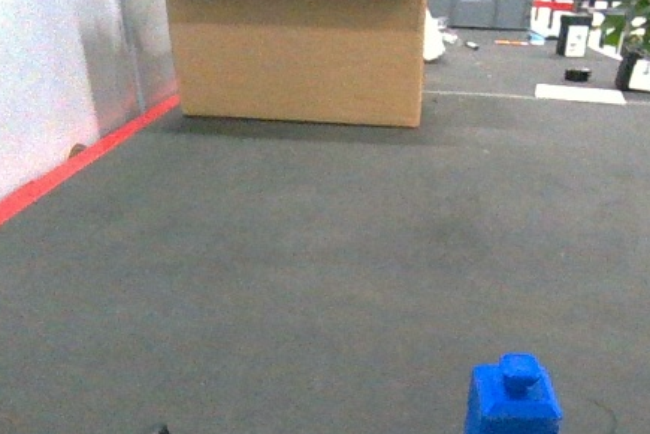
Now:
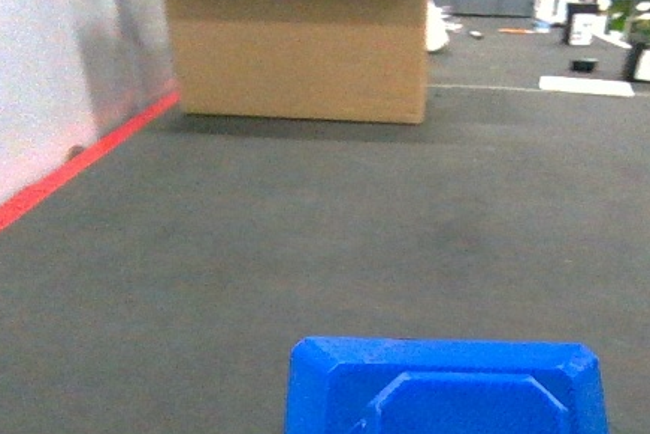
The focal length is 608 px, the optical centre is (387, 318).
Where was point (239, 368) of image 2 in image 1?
[238, 351]
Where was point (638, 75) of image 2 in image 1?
[631, 84]
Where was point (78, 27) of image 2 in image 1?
[82, 28]
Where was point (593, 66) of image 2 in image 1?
[587, 76]
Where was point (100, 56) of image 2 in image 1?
[103, 57]
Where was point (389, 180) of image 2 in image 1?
[386, 179]
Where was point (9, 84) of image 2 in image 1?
[13, 80]
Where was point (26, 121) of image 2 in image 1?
[28, 118]
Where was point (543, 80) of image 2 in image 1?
[538, 88]
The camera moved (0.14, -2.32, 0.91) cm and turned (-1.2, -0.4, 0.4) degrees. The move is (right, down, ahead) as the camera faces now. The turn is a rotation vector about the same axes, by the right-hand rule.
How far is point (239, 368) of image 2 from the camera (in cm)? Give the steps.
In image 1: (238, 351)
Lens distortion: small
Corrected for the turn = (238, 351) rotated by (1.2, 0.4, -0.4) degrees = (243, 339)
Shift in y = 339 - 368 = -29 px
Pixels from centre = 339 - 318 = 21 px
Depth = (focal length × move down - pixels from centre × move ahead) / shift = (608 × (-2.32) - 21 × 0.91) / (-29) = (-1410.56 - 19.11) / (-29) = -1429.67 / (-29) = 49.3 cm
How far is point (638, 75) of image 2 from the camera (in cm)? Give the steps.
In image 1: (631, 84)
Lens distortion: small
Corrected for the turn = (631, 84) rotated by (1.2, 0.4, -0.4) degrees = (636, 67)
Shift in y = 67 - 75 = -8 px, too small to triangulate
Estimated depth ≈ 155.2 cm
